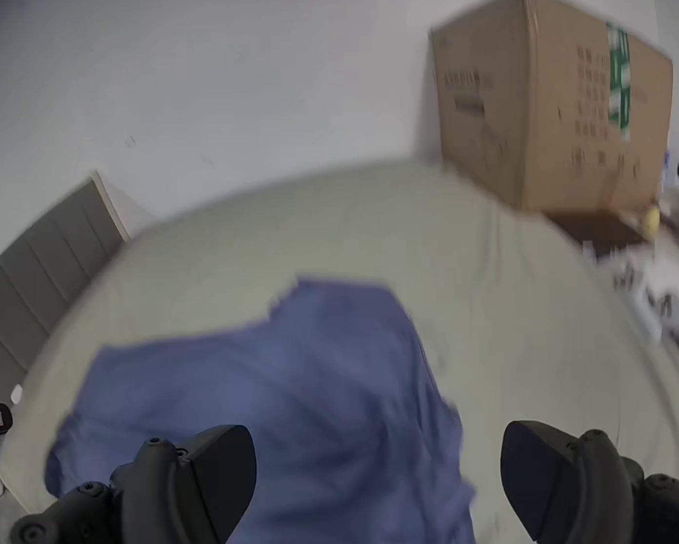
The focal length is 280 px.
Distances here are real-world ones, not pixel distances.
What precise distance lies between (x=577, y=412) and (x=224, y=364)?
444 millimetres

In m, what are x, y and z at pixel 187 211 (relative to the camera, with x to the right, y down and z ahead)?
(-0.663, -0.272, 1.099)

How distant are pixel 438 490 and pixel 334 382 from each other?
16.2cm

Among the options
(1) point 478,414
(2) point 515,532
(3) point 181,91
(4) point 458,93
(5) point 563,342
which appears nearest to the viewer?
(2) point 515,532

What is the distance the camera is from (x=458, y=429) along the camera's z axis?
0.739ft

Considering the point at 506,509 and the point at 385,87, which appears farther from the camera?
the point at 385,87

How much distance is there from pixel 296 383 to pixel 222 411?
0.103 m

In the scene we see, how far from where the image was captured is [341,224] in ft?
2.024

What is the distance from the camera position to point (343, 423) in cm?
25.8

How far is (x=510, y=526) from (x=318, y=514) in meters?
0.174

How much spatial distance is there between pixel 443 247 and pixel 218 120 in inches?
38.43

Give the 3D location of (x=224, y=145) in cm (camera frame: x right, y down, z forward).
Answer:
(-46.5, -50.8, 99.5)

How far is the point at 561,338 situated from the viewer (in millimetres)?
270

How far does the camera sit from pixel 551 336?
0.909ft

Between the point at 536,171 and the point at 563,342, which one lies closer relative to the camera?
the point at 563,342

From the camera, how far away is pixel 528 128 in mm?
421

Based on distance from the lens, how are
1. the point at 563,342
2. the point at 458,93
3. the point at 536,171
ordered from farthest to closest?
the point at 458,93, the point at 536,171, the point at 563,342

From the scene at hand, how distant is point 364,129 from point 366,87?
16.5 centimetres

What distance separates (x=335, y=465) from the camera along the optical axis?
0.223 meters

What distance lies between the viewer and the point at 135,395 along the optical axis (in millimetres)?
338

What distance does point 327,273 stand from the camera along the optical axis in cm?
47.6

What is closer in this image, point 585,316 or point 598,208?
point 585,316

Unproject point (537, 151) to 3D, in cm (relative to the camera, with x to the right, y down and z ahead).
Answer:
(39.2, -26.2, 44.2)
